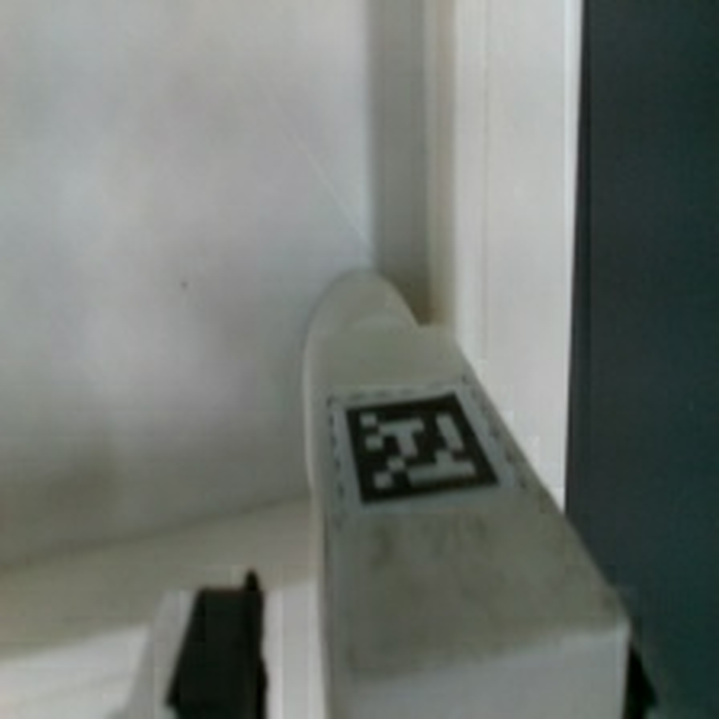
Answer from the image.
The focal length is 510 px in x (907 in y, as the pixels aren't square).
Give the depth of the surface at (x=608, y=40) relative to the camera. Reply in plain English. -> The surface at (x=608, y=40) is at a depth of 0.138 metres.
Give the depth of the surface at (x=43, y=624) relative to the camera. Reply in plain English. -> The surface at (x=43, y=624) is at a depth of 0.121 metres.
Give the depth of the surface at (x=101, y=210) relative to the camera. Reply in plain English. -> The surface at (x=101, y=210) is at a depth of 0.124 metres.
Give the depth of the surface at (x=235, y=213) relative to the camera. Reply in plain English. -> The surface at (x=235, y=213) is at a depth of 0.129 metres.
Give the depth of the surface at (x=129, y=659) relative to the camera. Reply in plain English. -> The surface at (x=129, y=659) is at a depth of 0.118 metres.
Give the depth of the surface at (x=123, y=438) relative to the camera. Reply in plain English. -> The surface at (x=123, y=438) is at a depth of 0.135 metres.
